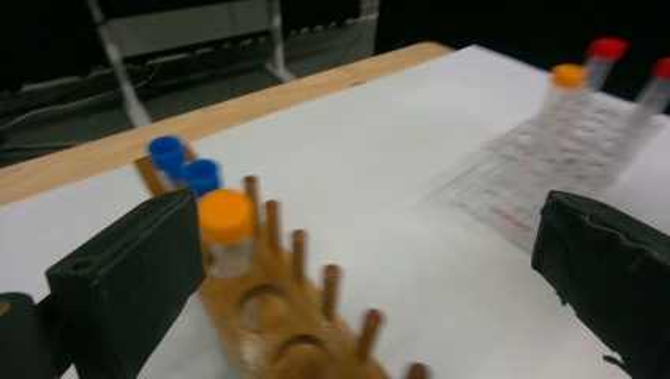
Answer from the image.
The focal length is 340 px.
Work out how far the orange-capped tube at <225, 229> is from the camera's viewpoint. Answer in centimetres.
12.9 centimetres
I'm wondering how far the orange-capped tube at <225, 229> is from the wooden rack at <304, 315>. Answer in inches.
3.3 inches
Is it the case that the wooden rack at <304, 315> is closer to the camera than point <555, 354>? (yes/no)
yes
